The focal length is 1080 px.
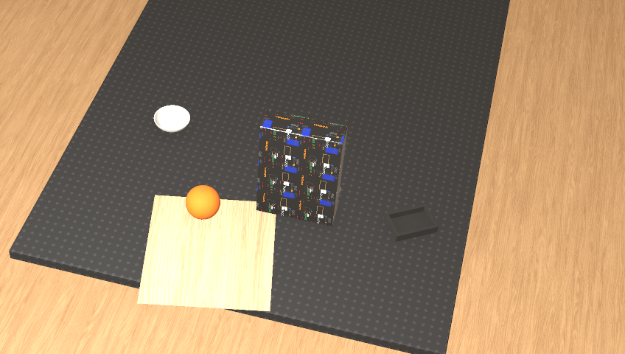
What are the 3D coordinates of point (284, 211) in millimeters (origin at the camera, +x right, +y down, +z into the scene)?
(-65, 79, 2487)

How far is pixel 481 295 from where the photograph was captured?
3.257 meters

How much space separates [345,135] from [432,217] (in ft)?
1.117

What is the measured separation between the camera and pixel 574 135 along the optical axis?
3.755m

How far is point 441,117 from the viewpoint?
9.060ft

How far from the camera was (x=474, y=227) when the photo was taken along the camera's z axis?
343.7 centimetres

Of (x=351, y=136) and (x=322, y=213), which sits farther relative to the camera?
(x=351, y=136)

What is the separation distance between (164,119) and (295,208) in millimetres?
446

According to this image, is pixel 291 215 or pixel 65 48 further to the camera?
pixel 65 48

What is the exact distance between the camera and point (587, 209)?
3522mm

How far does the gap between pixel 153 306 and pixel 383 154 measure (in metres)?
0.913

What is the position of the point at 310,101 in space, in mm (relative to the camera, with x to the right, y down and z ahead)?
(-5, -194, 2768)

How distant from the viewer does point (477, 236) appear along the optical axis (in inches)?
134.38

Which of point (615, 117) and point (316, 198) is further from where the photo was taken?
point (615, 117)

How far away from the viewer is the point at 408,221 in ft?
8.245

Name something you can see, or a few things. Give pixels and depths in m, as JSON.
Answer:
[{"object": "box", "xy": [300, 167], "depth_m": 2.368}]

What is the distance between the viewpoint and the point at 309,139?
2300 mm

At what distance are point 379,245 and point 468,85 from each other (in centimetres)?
61.7
